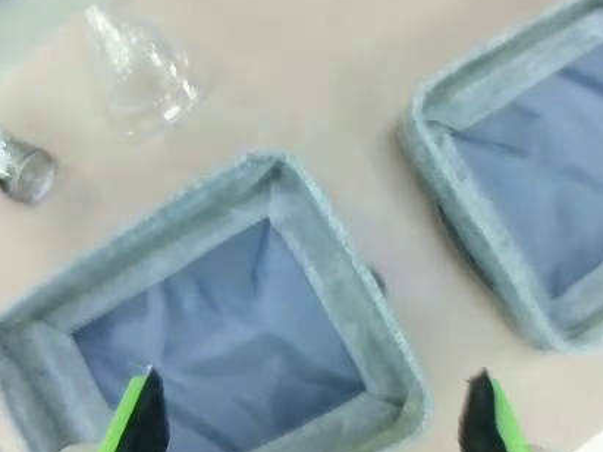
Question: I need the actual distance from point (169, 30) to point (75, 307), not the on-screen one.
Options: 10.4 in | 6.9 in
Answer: 10.4 in

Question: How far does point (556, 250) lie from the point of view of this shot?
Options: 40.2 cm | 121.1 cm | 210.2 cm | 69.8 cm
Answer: 40.2 cm

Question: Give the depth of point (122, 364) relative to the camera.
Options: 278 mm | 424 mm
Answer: 424 mm

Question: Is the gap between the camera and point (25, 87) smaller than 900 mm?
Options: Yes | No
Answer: Yes

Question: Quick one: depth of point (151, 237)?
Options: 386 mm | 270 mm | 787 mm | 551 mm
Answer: 386 mm

